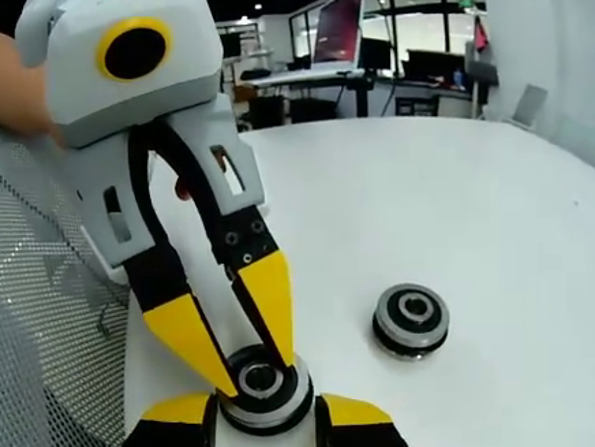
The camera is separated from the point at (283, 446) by ten centimetres.
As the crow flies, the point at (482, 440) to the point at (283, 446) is ten centimetres.
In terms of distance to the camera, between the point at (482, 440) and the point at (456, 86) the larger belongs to the point at (456, 86).
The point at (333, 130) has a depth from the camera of fifty-one centimetres.
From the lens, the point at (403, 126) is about fifty-four centimetres away.
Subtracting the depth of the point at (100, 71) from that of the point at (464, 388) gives four centimetres.
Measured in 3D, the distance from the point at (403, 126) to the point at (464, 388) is fifty-three centimetres.
